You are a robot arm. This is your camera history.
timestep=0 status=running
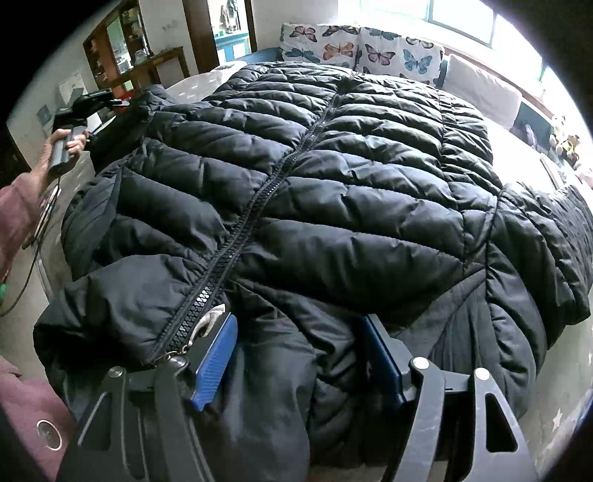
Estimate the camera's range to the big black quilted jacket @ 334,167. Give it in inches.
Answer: Approximately 6.4 inches.
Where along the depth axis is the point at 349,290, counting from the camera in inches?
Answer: Approximately 4.7 inches.
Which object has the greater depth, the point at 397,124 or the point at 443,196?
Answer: The point at 397,124 lies farther out.
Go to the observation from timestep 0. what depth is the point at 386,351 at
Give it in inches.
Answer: It's 3.2 inches away.
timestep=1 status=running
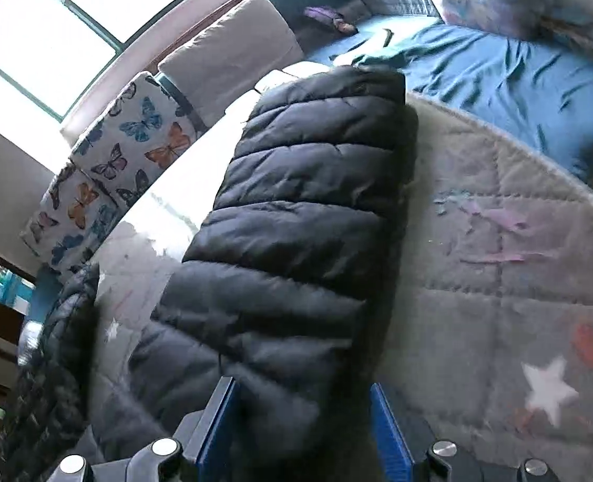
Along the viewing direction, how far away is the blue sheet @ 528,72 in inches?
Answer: Around 19.6 inches.
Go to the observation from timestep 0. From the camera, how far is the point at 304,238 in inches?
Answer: Looks like 5.1 inches.
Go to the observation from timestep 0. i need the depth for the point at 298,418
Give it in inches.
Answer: Approximately 3.3 inches.
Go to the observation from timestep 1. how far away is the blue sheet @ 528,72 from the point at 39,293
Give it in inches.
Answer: About 86.4 inches apart.
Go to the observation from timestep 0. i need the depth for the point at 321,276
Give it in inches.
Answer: About 4.8 inches.
